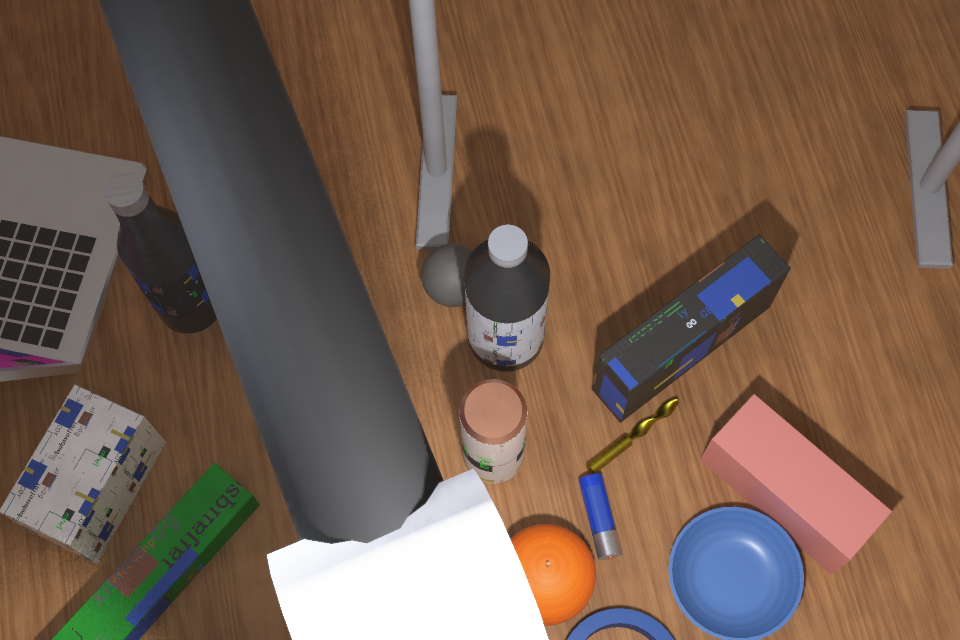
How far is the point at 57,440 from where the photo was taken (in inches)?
42.16

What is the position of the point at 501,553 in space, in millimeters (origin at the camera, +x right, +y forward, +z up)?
(9, 546, -97)

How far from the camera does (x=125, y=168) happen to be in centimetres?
123.5

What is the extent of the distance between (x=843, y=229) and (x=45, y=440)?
2.393ft

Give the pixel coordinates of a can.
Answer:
(493,430)

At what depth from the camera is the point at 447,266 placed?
3.764 feet

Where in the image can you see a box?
(84,474)

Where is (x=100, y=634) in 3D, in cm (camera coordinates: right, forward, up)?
(-30.5, 105.7, -25.3)

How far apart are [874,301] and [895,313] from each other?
21 millimetres

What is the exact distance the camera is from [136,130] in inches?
49.73

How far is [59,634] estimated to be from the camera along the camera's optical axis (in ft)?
3.470

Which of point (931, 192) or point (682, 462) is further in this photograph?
point (931, 192)

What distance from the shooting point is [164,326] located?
119.1cm

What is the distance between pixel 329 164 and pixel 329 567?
29.35 inches

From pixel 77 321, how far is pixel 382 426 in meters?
0.687

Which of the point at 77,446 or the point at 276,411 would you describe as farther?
the point at 77,446

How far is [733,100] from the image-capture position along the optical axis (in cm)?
126.7

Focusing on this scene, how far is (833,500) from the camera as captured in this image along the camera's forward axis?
1058 mm
